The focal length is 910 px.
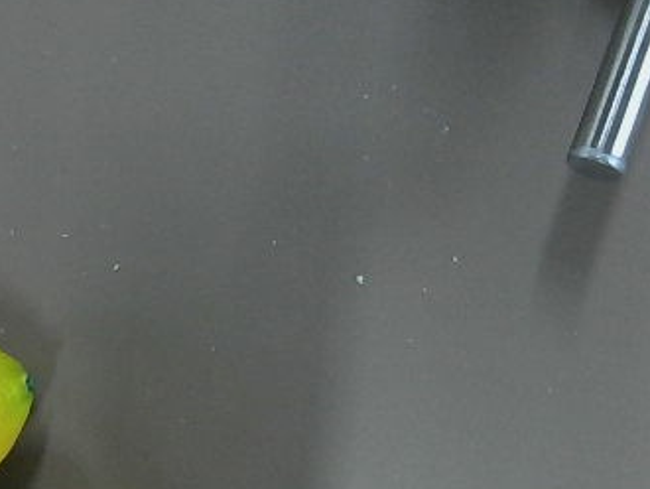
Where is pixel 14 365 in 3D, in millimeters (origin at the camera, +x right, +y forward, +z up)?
(-117, 339, -46)

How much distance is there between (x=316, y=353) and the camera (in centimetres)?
35.4

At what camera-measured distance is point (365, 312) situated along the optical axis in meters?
0.35

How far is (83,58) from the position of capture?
0.37 meters

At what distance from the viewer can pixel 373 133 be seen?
1.174ft

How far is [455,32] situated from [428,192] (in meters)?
0.06

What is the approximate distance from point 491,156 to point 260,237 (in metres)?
0.09

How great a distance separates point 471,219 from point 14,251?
7.22 inches

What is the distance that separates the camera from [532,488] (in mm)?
343

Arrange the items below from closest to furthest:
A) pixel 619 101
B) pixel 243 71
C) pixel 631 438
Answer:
1. pixel 619 101
2. pixel 631 438
3. pixel 243 71

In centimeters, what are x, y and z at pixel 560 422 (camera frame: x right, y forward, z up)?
(8.9, 34.4, -6.8)

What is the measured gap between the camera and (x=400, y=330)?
352 millimetres

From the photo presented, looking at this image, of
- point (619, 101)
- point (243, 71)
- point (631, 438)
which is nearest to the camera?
point (619, 101)

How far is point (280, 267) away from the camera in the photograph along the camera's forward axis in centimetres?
35.8

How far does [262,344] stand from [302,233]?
4.6 cm

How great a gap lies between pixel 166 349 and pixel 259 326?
39 millimetres

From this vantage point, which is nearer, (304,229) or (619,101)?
(619,101)

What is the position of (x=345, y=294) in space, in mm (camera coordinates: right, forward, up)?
(8, 355, -20)

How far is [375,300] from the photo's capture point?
0.35 m

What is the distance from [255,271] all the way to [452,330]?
0.08 metres

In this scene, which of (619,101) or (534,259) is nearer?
(619,101)

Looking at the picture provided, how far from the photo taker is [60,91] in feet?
1.22

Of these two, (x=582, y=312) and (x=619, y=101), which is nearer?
(x=619, y=101)
